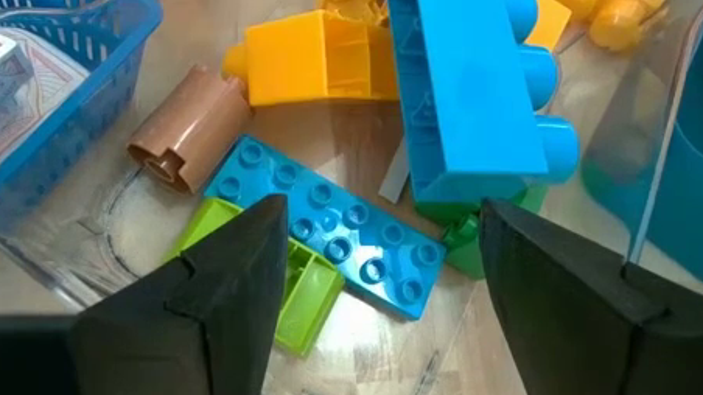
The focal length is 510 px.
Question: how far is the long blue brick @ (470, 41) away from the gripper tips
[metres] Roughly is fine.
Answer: 0.10

